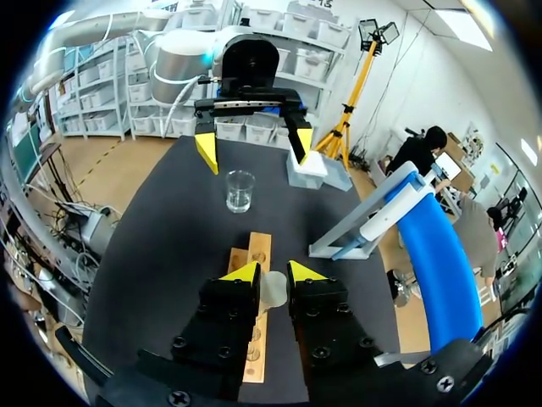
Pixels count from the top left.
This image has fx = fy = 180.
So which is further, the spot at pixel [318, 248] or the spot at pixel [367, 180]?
The spot at pixel [367, 180]
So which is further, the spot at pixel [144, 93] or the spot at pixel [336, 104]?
The spot at pixel [336, 104]
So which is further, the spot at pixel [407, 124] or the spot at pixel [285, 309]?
The spot at pixel [407, 124]
